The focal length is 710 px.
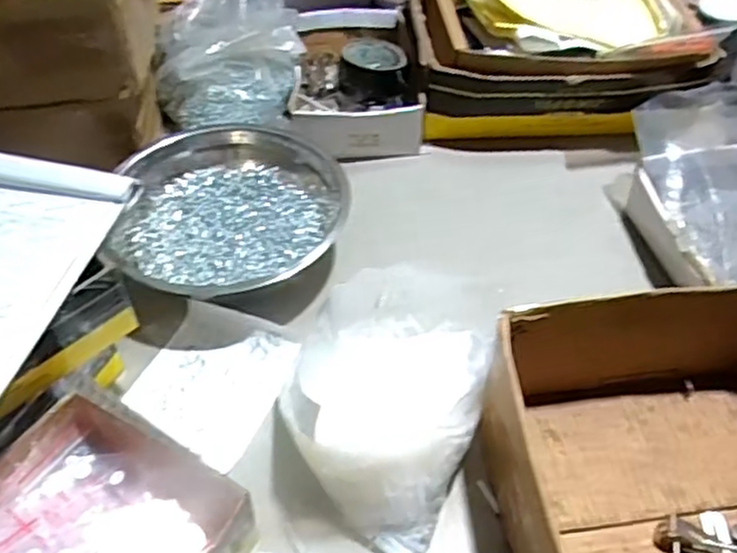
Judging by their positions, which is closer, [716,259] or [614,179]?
[716,259]

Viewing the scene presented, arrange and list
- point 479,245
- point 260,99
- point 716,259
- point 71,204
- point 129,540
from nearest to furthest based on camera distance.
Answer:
1. point 129,540
2. point 71,204
3. point 716,259
4. point 479,245
5. point 260,99

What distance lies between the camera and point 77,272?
20.31 inches

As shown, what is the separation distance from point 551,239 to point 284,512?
0.41 metres

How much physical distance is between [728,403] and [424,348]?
10.85 inches

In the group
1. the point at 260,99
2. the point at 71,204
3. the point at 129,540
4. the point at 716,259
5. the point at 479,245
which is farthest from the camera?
the point at 260,99

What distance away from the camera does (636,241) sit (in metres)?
0.77

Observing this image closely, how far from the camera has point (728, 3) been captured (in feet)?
2.85

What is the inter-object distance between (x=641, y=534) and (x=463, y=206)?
1.259 feet

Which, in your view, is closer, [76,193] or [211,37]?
[76,193]

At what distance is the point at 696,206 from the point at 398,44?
44.9cm

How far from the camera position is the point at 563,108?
0.83m

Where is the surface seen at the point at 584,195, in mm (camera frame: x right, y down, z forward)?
(246, -92, 813)

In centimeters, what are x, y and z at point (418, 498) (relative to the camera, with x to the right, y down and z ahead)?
(3.7, 16.4, 52.3)

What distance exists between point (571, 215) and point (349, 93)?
0.32 metres

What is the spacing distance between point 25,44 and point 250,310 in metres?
0.35

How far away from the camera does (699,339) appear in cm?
60.2

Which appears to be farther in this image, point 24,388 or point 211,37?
point 211,37

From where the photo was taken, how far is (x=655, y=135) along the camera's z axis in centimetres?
76.4

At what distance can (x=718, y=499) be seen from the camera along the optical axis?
0.56 m

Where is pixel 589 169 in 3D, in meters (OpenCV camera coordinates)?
(0.260, -0.126, 0.839)

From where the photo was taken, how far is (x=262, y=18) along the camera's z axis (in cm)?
85.6

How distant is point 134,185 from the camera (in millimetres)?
571
